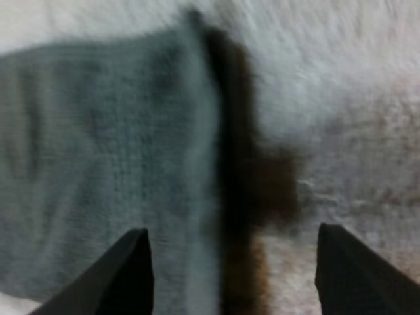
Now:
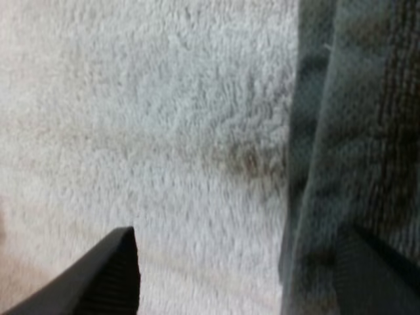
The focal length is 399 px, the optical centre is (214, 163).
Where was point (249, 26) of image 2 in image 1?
out of view
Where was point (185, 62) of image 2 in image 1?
out of view
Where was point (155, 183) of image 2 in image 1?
out of view
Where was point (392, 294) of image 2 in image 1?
on the gripper
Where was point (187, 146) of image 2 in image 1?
out of view
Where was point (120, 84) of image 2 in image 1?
out of view
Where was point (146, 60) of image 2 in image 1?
out of view
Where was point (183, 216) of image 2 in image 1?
out of view
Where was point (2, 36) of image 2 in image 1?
out of view
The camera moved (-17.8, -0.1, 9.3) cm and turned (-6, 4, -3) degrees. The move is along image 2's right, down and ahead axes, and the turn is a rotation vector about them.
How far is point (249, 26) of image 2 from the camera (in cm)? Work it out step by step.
Match in image 1: out of view, so can't triangulate
Estimated depth ~ 15.6 cm
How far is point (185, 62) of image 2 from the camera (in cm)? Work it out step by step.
Match in image 1: out of view, so can't triangulate
Estimated depth ~ 17.6 cm
